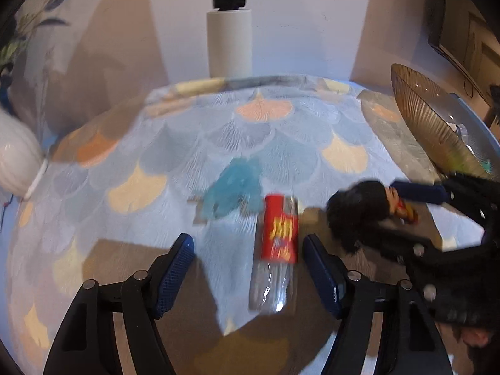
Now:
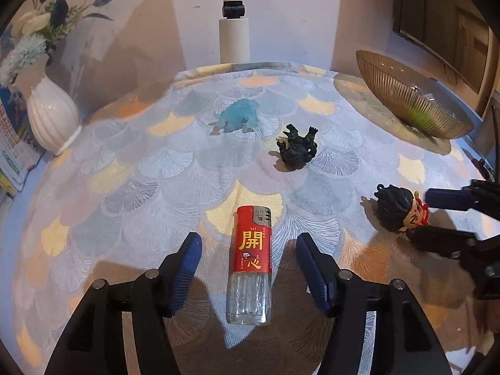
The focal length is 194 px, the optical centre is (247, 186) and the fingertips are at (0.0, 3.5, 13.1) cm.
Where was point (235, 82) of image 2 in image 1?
[229, 109]
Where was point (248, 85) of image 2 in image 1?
[249, 118]
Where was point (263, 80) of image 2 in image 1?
[271, 107]
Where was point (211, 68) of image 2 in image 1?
[196, 85]
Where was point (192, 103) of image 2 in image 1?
[165, 151]
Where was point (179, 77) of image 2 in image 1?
[152, 100]
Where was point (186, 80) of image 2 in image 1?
[160, 104]
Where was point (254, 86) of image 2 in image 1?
[258, 119]
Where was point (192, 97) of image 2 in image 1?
[165, 140]
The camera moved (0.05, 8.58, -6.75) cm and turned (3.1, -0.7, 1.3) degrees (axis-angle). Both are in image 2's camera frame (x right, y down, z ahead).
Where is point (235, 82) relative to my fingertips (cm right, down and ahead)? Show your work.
Match in image 1: (229, 109)
Lens distortion: too large to triangulate
Depth: about 24.7 cm
Right of the camera: about -1.6 cm
Down from the camera: about -14.8 cm
From the fingertips = (right, down, depth) - fingertips = (-1.6, -14.8, 24.7) - (0.0, 3.5, 13.1) = (-1.6, -18.3, 11.6) cm
Between the fingers? no
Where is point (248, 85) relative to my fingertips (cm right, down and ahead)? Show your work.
Match in image 1: (249, 118)
Lens distortion: too large to triangulate
Depth: about 23.9 cm
Right of the camera: about 0.2 cm
Down from the camera: about -13.7 cm
From the fingertips = (right, down, depth) - fingertips = (0.2, -13.7, 23.9) - (0.0, 3.5, 13.1) = (0.2, -17.2, 10.8) cm
Between the fingers? no
